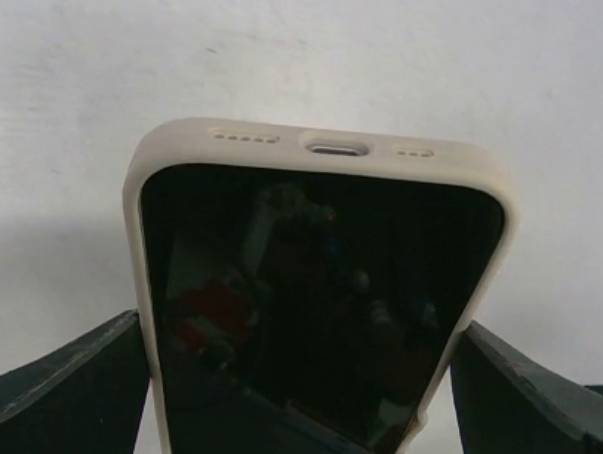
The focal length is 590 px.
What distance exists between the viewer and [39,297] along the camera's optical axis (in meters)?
0.26

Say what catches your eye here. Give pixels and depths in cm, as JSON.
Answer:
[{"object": "cream case", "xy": [323, 144], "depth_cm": 11.3}, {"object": "phone", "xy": [316, 316], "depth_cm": 13.5}]

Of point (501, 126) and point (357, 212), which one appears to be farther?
point (501, 126)

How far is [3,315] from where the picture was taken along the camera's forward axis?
24.9 centimetres

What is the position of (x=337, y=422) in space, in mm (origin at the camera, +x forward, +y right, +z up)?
(162, 10, -55)

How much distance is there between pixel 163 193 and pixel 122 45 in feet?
0.61

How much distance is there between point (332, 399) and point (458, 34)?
0.32 meters

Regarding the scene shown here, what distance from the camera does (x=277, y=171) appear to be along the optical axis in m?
0.11

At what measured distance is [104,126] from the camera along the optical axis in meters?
0.27

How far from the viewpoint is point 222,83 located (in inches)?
11.91

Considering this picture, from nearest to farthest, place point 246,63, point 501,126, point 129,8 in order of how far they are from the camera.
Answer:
point 129,8 < point 246,63 < point 501,126

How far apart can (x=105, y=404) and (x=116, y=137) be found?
182 mm

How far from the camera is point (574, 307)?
496mm

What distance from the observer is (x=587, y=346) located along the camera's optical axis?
20.17 inches

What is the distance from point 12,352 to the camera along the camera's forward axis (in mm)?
251

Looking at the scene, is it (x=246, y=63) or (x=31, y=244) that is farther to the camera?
(x=246, y=63)

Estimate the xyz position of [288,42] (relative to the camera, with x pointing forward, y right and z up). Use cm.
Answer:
(32.3, -0.7, 10.0)
